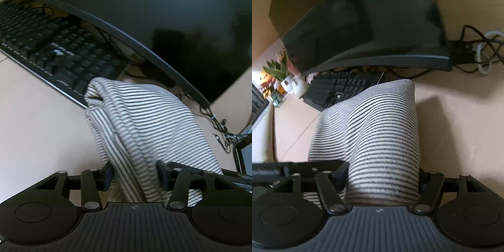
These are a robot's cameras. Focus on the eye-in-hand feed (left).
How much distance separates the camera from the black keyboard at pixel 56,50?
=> 19.4 cm
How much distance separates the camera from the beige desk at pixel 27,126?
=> 14.9 cm
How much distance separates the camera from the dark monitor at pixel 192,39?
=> 18.1 cm
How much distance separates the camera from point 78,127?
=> 18.7 cm
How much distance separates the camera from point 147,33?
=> 19.4 cm
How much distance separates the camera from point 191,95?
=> 23.6 cm
